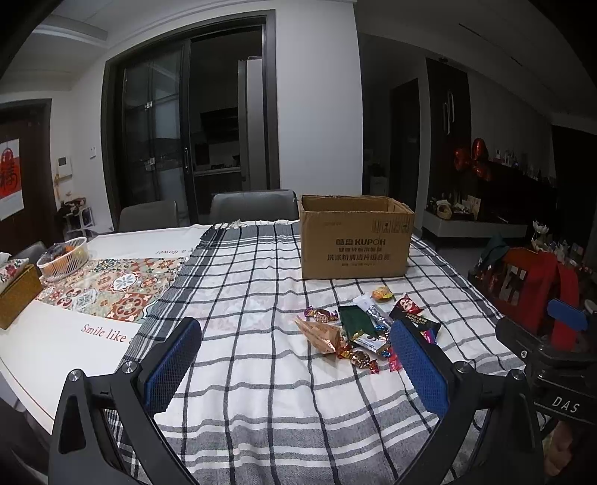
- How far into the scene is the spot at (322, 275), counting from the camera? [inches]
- 19.0 in from the camera.
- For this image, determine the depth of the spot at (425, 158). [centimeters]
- Estimated at 227.5 cm.
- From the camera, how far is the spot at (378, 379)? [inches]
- Around 10.1 in.
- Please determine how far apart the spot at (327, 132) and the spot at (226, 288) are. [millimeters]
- It comes to 1352 mm.
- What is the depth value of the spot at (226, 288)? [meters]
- Close to 0.467 m.
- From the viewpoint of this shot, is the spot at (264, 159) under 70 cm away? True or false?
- false
